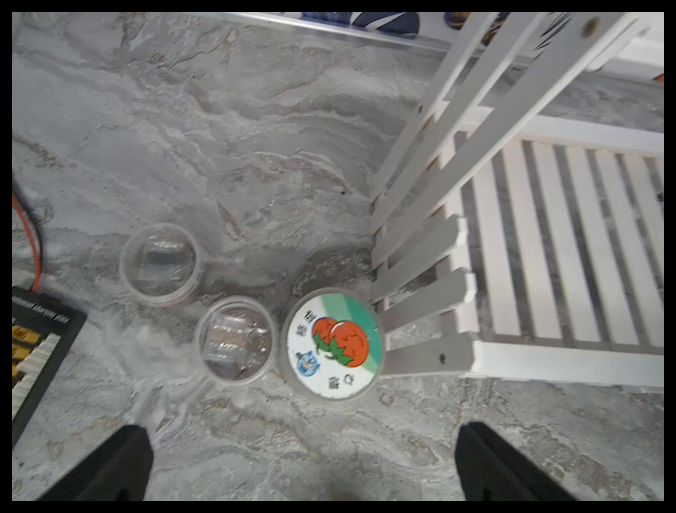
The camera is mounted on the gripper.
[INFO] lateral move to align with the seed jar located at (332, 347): 22 mm to the right.
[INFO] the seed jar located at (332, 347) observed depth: 262 mm.
